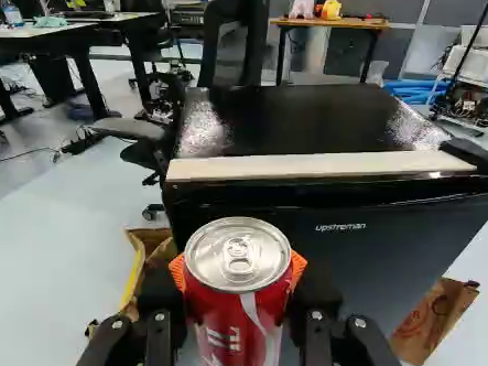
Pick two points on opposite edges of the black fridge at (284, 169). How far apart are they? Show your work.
Actual span ~ 51.4 cm
Edge pixels: (179, 125), (465, 246)
Span in pixels = sqrt((465 - 179)**2 + (246 - 125)**2) = 311 px
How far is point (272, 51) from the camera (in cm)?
316.2
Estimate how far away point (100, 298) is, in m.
1.074
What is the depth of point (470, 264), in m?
1.239
